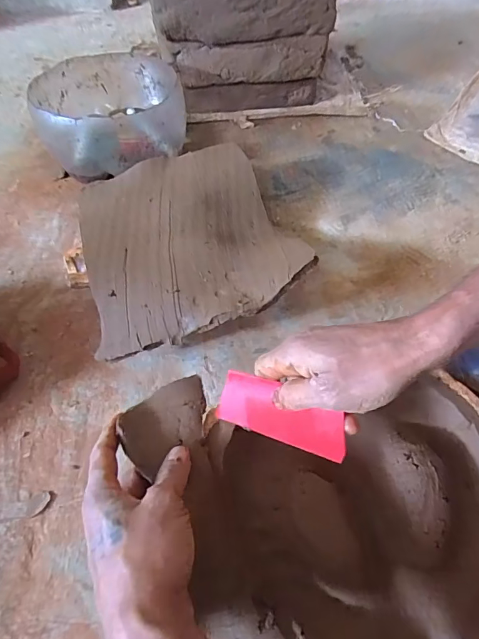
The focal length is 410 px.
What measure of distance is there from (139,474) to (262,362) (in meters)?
0.134

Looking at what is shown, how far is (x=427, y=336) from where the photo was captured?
0.911 feet

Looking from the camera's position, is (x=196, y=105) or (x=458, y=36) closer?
(x=196, y=105)

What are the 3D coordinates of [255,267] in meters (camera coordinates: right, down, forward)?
(0.018, -0.060, 0.471)

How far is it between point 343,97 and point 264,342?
62.6 centimetres

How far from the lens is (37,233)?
0.618 meters

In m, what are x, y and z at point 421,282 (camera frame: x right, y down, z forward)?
(0.247, -0.050, 0.552)

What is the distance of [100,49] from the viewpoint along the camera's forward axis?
1.078m

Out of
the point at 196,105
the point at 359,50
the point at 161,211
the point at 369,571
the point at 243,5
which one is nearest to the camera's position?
the point at 369,571

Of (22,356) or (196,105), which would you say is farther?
(196,105)

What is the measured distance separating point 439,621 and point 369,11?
4.658ft

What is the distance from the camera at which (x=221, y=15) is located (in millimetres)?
659

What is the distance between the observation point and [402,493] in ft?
1.083

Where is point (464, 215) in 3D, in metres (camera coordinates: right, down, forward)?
(0.348, -0.161, 0.632)

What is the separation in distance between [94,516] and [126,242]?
1.122 ft

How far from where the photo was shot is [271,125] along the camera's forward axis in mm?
789

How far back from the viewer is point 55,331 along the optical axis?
511 millimetres

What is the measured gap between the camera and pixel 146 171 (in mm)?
574

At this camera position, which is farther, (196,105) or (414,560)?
(196,105)

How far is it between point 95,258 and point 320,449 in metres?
0.346

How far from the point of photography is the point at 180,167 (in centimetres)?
58.5

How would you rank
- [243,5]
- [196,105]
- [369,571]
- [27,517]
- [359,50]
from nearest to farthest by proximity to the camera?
[369,571]
[27,517]
[243,5]
[196,105]
[359,50]

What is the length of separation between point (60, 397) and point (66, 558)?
16.4cm
